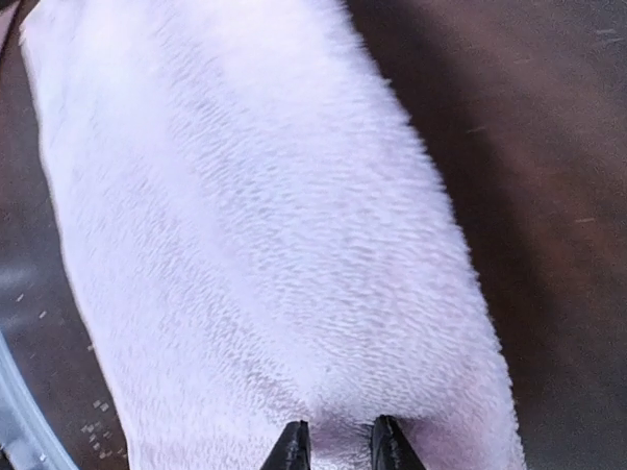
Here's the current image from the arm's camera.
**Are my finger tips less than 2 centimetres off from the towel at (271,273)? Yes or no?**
no

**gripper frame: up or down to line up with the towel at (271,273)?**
up

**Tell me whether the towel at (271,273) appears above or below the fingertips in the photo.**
above

